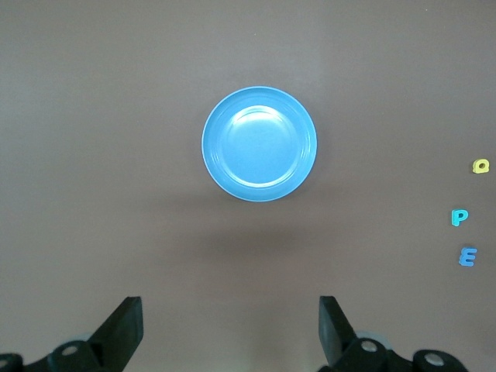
1. How far apart are the fingertips and the blue plate @ (259,139) in metres? Just the number.
0.394
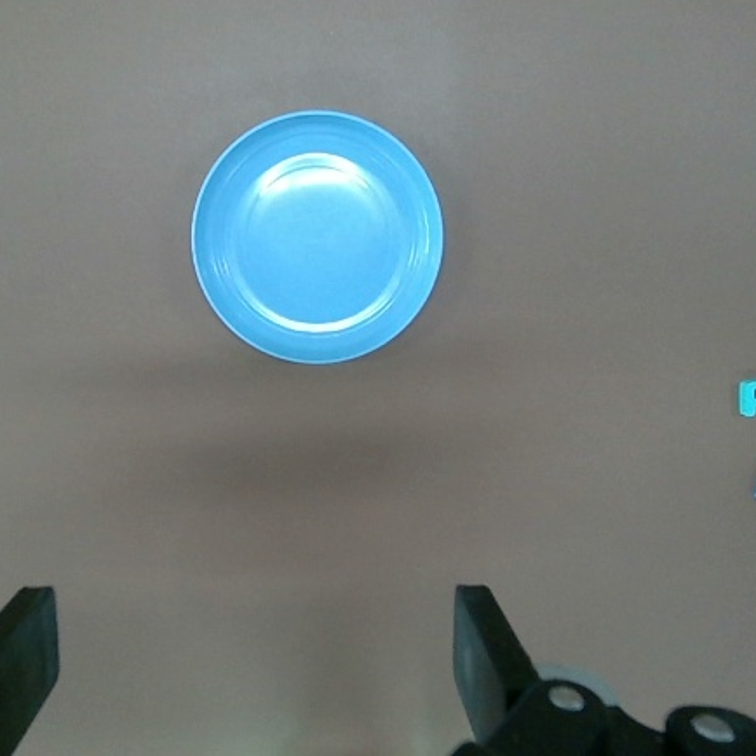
2. How far apart are the fingertips and the blue plate @ (316,215) in metres? Just the number.
0.412
